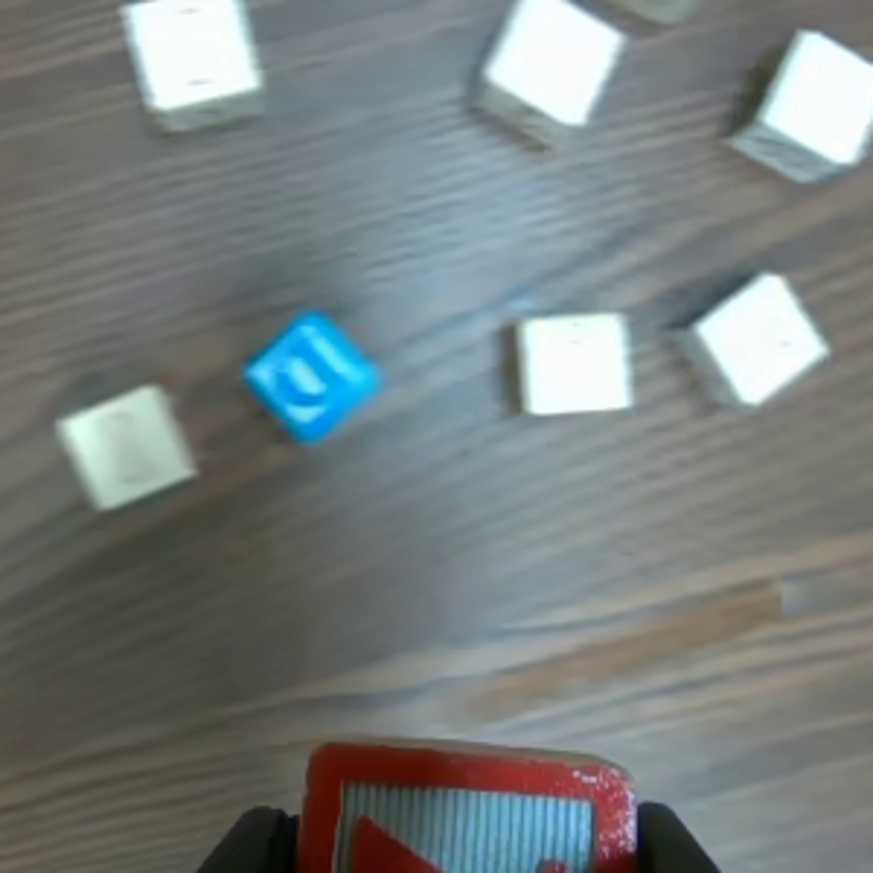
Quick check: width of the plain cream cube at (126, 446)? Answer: Roughly 1.4 inches.
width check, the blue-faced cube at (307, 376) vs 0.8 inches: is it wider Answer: Yes.
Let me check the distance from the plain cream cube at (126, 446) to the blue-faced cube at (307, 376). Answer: Roughly 2.3 inches.
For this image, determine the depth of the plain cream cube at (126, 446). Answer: Roughly 11.1 inches.
